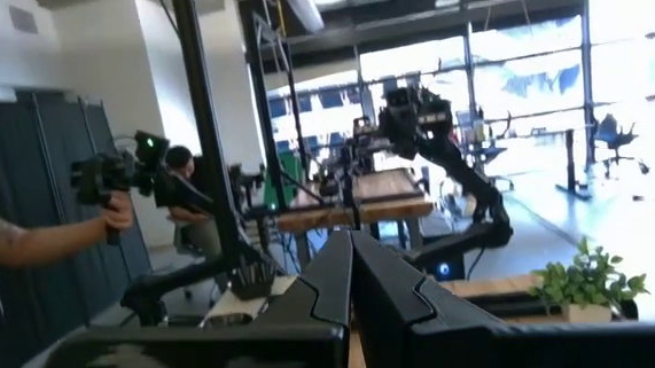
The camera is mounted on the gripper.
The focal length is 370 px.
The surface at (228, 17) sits 4.49m from the camera.
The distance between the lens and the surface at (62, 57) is 3.98m.
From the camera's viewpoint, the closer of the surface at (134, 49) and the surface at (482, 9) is the surface at (134, 49).
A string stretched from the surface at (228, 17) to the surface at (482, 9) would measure 3.10m.
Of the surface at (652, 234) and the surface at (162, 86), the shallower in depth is the surface at (652, 234).
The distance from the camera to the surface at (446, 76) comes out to 4.80m.
